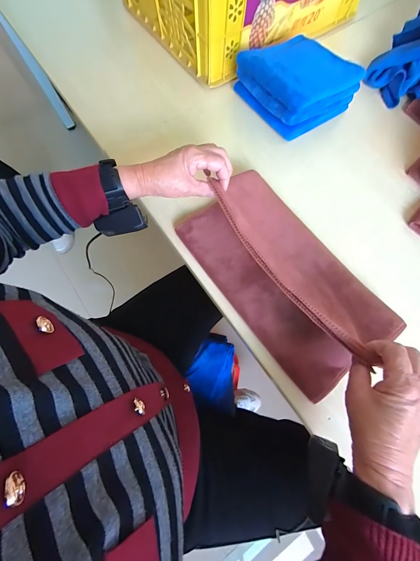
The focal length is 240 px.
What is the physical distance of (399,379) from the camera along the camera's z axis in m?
0.23

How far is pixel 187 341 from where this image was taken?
56.1 centimetres

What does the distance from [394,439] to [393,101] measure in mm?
644

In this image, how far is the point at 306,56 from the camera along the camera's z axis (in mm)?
441

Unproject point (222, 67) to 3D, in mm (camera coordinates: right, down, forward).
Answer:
(26, -447, 501)

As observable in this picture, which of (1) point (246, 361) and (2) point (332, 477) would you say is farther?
(1) point (246, 361)

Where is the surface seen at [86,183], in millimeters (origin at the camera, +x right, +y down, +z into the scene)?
(-159, -124, 306)

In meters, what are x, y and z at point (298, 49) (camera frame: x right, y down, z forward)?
(0.165, -0.431, 0.446)

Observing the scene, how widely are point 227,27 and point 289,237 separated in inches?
16.34

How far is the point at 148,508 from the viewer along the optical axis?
0.17 m

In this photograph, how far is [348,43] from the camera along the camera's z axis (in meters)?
0.63

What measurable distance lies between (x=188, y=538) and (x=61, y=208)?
0.52 meters

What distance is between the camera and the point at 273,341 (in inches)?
13.37

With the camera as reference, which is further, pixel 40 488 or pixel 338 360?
pixel 338 360

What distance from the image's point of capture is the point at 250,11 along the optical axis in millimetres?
442

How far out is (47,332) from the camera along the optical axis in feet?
0.66

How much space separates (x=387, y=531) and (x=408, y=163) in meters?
0.56

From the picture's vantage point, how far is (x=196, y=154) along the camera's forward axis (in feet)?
1.02

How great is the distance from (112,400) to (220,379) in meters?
0.36

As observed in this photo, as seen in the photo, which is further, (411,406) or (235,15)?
(235,15)

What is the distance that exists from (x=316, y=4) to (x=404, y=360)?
0.74 metres

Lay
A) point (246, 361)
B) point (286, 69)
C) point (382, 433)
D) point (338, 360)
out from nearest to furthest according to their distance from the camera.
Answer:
point (382, 433), point (338, 360), point (286, 69), point (246, 361)

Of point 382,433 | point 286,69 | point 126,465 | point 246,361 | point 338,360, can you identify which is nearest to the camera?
point 126,465
